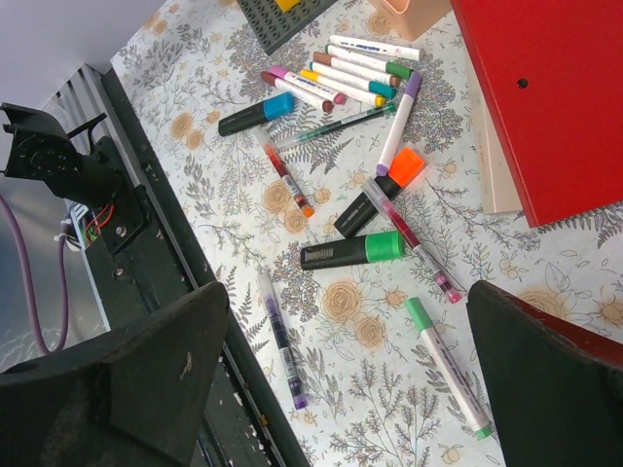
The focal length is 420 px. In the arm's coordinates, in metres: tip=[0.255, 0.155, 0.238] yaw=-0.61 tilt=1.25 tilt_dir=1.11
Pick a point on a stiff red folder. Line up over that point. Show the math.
Stiff red folder: pixel (604, 72)
Where the gripper would land: (464, 345)
Error right in the picture ~ 0.133 m
Error up in the picture ~ 0.190 m
Picture right, in the arm's axes = (cos(yaw), sin(yaw)) = (cos(-0.61), sin(-0.61)) = (0.820, -0.573)
Picture up, in the arm's axes = (-sin(yaw), cos(yaw)) = (0.573, 0.820)
Move = error right * picture right + error up * picture up = 0.133 * (0.820, -0.573) + 0.190 * (0.573, 0.820) = (0.218, 0.080) m
Goal = tip + move = (0.255, 0.155) + (0.218, 0.080) = (0.473, 0.235) m
Length of the move = sqrt(0.218**2 + 0.080**2) = 0.232 m
Lined up already (within 0.02 m)? 0.232 >= 0.02, so no
